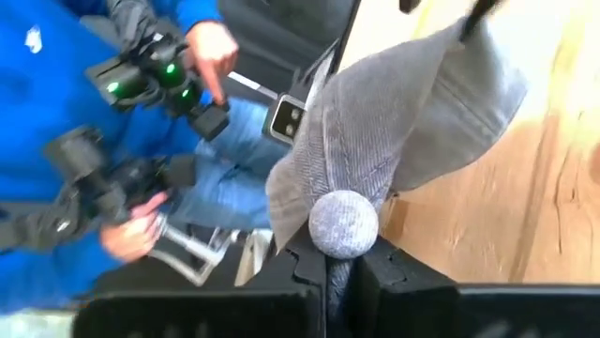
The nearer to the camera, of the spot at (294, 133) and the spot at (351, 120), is the spot at (351, 120).
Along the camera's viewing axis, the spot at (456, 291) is 3.5 cm out.
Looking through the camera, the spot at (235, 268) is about 224.4 cm away.
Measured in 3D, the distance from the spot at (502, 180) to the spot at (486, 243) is 3.7 cm.
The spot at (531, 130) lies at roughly 16.7 cm from the camera.
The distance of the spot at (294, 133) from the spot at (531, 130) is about 21.9 cm.
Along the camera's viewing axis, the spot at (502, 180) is 17.1 cm out.
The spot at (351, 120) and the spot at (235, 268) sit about 233.4 cm from each other.
